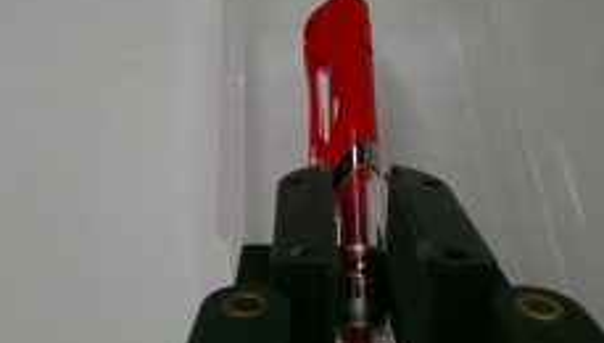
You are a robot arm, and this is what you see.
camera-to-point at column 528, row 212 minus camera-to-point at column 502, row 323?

It's 0.083 metres farther away.

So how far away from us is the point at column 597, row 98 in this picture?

0.161 metres.

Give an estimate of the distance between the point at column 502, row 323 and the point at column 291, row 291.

About 0.025 metres apart.

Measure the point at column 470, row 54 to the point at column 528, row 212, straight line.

Looks like 0.053 metres.

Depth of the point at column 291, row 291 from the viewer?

Estimated at 0.071 metres.

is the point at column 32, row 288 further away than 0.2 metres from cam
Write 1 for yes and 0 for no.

0

